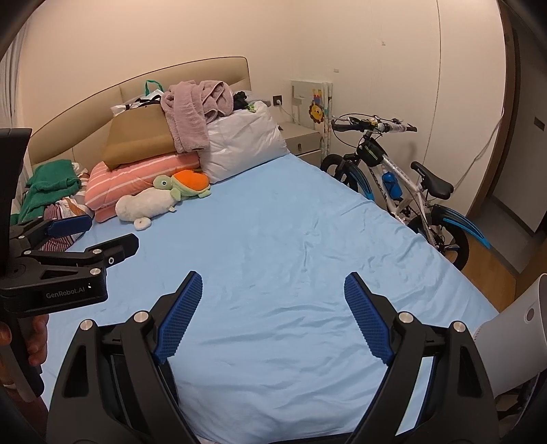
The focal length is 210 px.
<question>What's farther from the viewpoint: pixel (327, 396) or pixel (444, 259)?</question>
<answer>Pixel (444, 259).</answer>
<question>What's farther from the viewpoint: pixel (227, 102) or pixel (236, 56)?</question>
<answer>Pixel (236, 56).</answer>
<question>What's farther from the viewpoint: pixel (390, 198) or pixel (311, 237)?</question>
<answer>Pixel (390, 198).</answer>
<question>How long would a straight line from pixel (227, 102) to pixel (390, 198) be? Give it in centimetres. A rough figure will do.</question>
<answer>100 centimeters.</answer>
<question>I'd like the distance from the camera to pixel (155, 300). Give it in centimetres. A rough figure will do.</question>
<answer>51 centimeters.</answer>
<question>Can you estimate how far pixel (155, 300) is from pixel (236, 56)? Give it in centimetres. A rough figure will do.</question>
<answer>156 centimeters.</answer>
